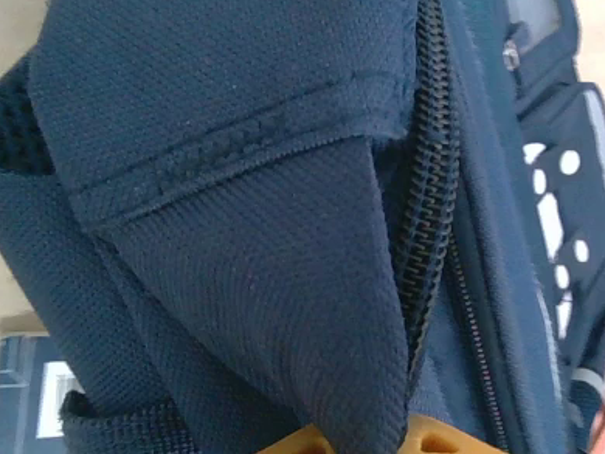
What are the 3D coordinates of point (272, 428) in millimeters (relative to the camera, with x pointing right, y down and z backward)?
(-4, 30, -91)

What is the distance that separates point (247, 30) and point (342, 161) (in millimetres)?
20

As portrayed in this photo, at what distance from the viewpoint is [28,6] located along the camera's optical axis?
251 millimetres

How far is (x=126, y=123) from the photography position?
78 millimetres

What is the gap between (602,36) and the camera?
0.522 meters

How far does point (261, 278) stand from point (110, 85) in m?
0.031

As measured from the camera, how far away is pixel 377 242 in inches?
2.72

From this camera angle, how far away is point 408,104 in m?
0.077

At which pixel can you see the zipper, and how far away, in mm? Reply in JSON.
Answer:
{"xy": [422, 169], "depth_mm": 79}

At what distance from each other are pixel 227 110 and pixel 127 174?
0.049 ft

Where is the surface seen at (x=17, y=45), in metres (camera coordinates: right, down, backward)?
(-0.111, -0.072, -0.249)

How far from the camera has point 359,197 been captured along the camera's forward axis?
70mm

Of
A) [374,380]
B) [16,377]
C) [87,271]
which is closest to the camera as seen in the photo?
[374,380]

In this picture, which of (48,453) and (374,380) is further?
(48,453)

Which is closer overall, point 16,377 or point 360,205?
point 360,205

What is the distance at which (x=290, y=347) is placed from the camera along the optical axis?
0.238 ft

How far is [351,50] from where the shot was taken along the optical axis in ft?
0.236
